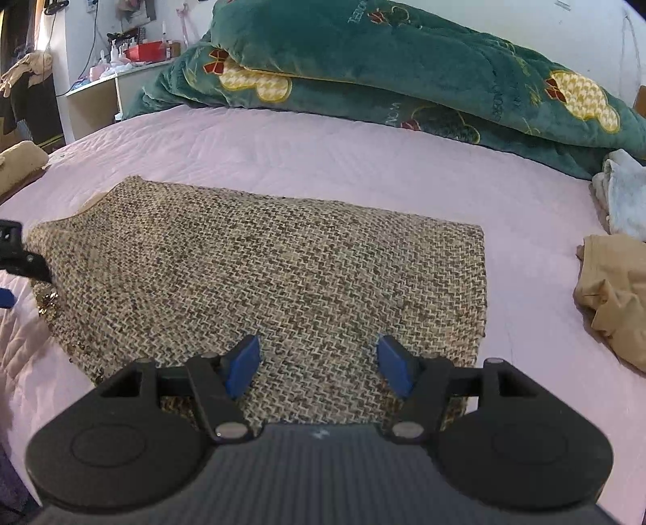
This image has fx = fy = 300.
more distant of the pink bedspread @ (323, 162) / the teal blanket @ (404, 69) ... The teal blanket
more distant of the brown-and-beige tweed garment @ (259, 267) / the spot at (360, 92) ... The spot at (360, 92)
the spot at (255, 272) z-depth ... 18 cm
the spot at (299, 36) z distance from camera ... 50 cm
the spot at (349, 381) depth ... 14 cm
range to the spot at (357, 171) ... 38 cm
